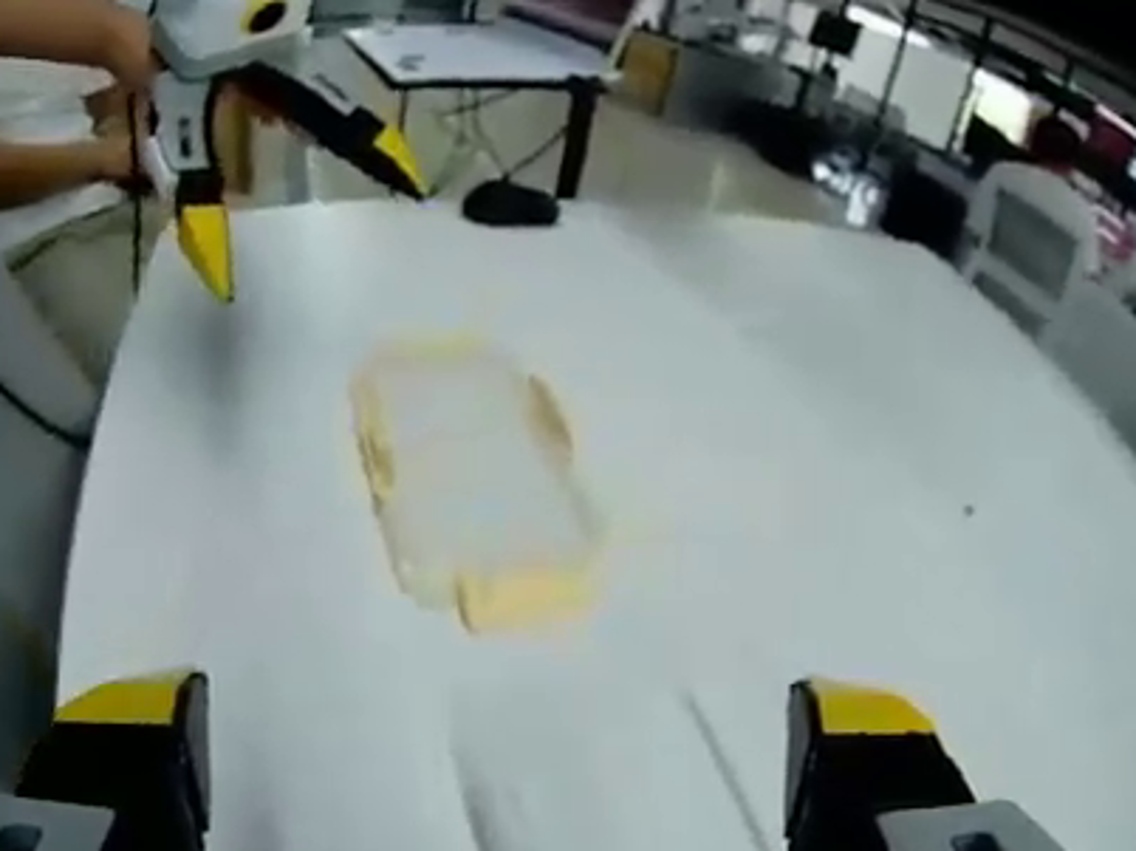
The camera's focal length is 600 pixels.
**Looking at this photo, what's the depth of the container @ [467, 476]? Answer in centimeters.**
32

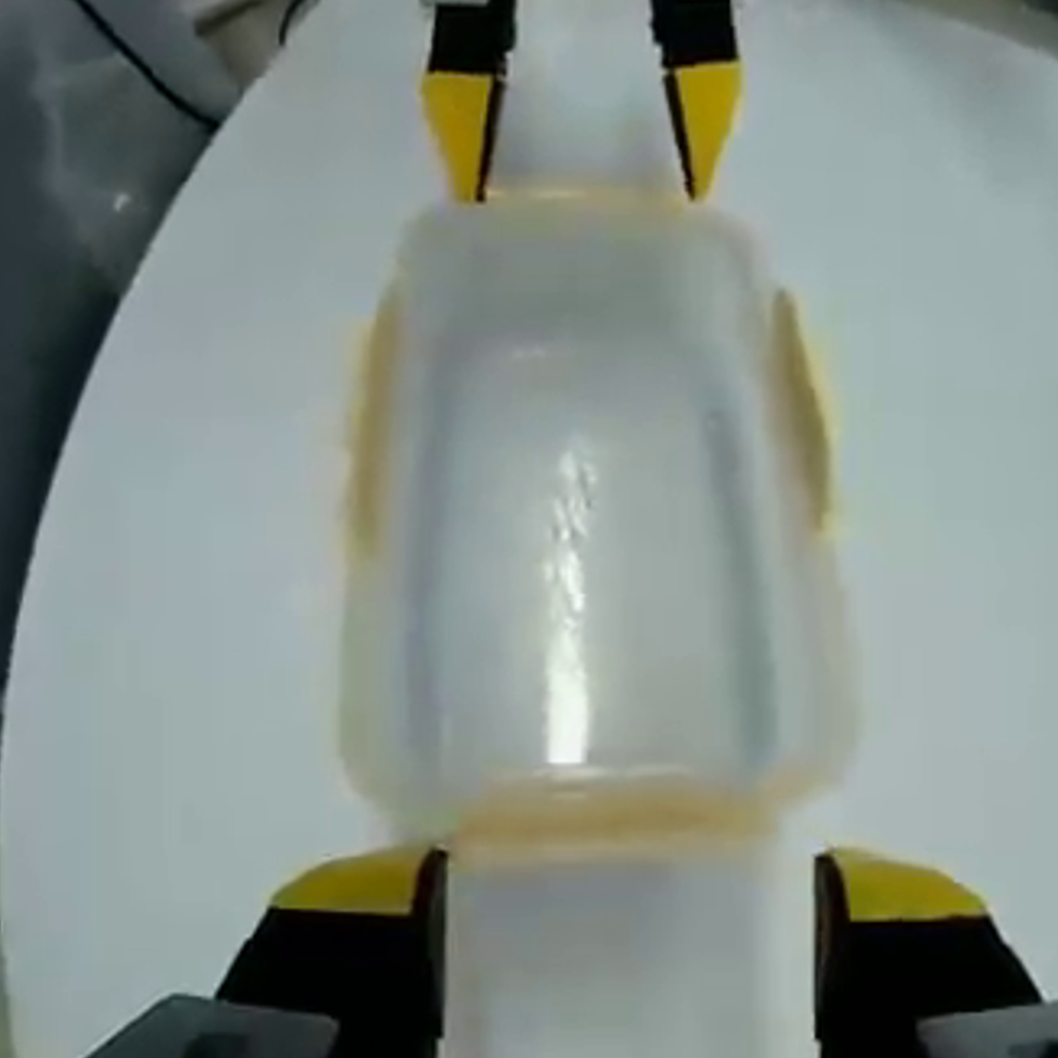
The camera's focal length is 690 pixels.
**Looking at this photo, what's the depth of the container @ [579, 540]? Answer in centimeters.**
22

